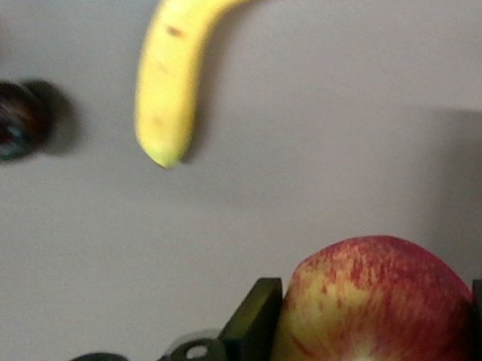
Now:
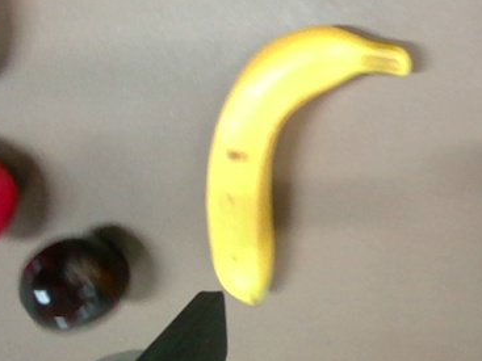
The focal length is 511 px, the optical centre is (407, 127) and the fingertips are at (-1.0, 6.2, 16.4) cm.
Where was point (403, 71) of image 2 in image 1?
out of view
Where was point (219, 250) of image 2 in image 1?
[145, 112]
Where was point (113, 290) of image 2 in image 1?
[36, 137]
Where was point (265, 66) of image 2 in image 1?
out of view
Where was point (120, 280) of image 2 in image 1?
[42, 130]
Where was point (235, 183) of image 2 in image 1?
[170, 55]
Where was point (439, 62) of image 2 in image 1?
out of view
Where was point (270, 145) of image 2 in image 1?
[206, 30]
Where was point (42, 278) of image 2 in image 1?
out of view
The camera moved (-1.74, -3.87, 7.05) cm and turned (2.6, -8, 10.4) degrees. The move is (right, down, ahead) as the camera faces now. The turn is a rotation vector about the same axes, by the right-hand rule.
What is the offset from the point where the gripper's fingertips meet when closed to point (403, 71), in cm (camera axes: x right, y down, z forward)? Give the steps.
In image 1: out of view, so can't triangulate
Depth ≈ 28.0 cm
Right of the camera = (x − centre x) × depth ÷ focal length = (403 − 407) × 28.0 ÷ 511 = -0.2 cm
Down from the camera = (y − centre y) × depth ÷ focal length = (71 − 127) × 28.0 ÷ 511 = -3.1 cm
Offset = (right, down, depth) − fingertips = (-0.2, -3.1, 28.0) − (-1.0, 6.2, 16.4) = (0.8, -9.3, 11.6) cm
Between the fingers? no
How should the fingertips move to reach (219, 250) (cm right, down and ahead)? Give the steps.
In image 1: (145, 112)
Lens distortion: small
With the camera's turn undone = (145, 112) rotated by (-2.6, 8, -10.4) degrees = (232, 174)
Disparity in y = 174 − 250 = -76 px
Pixels from centre = 174 − 127 = 47 px
Depth = (focal length × move down − pixels from centre × move ahead) ÷ disparity = (511 × (-3.87) − 47 × 7.05) ÷ (-76) = (-1977.57 − 331.35) ÷ (-76) = -2308.92 ÷ (-76) = 30.4 cm
Right of the camera = (x − centre x) × depth ÷ focal length = (219 − 407) × 30.4 ÷ 511 = -11.2 cm
Down from the camera = (y − centre y) × depth ÷ focal length = (250 − 127) × 30.4 ÷ 511 = 7.3 cm
Offset = (right, down, depth) − fingertips = (-11.2, 7.3, 30.4) − (-1.0, 6.2, 16.4) = (-10.2, 1.1, 14.0) cm
Between the fingers? no
